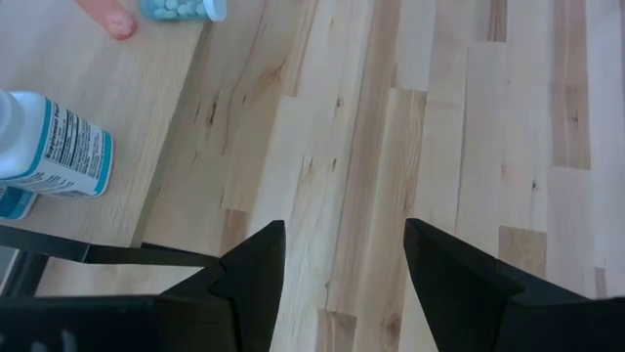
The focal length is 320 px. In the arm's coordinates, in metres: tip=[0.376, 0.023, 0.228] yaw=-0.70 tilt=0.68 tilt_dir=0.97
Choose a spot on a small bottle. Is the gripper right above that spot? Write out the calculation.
Small bottle: at (18, 198)
Where the gripper would land: (345, 269)
Offset right in the picture ≈ -0.215 m
Offset up in the picture ≈ 0.038 m
Picture right, in the arm's axes = (cos(yaw), sin(yaw)) = (cos(-0.70), sin(-0.70)) = (0.765, -0.644)
Picture up, in the arm's axes = (-sin(yaw), cos(yaw)) = (0.644, 0.765)
Move = offset right × picture right + offset up × picture up = -0.215 × (0.765, -0.644) + 0.038 × (0.644, 0.765) = (-0.140, 0.168) m
Target = tip + move = (0.376, 0.023) + (-0.140, 0.168) = (0.236, 0.191) m
Distance to move = √((-0.140)² + 0.168²) = 0.219 m
Lined up (within 0.02 m)? 0.219 ≥ 0.02, so no
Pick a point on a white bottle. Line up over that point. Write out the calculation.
White bottle: at (55, 147)
Where the gripper would land: (345, 269)
Offset right in the picture ≈ -0.161 m
Offset up in the picture ≈ 0.056 m
Picture right, in the arm's axes = (cos(yaw), sin(yaw)) = (cos(-0.70), sin(-0.70)) = (0.765, -0.644)
Picture up, in the arm's axes = (-sin(yaw), cos(yaw)) = (0.644, 0.765)
Move = offset right × picture right + offset up × picture up = -0.161 × (0.765, -0.644) + 0.056 × (0.644, 0.765) = (-0.087, 0.147) m
Target = tip + move = (0.376, 0.023) + (-0.087, 0.147) = (0.289, 0.170) m
Distance to move = √((-0.087)² + 0.147²) = 0.171 m
Lined up to begin with (within 0.02 m)? 0.171 ≥ 0.02, so no
